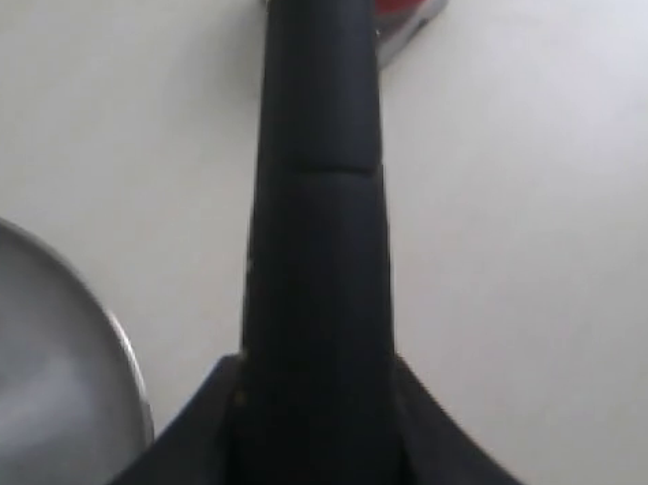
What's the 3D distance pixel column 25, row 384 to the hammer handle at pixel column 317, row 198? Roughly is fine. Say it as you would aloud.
Two hundred forty-three millimetres
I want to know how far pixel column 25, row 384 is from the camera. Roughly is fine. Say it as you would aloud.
Two hundred eighty-nine millimetres
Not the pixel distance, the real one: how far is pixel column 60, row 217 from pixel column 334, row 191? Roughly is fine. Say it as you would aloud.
Two hundred sixty-five millimetres
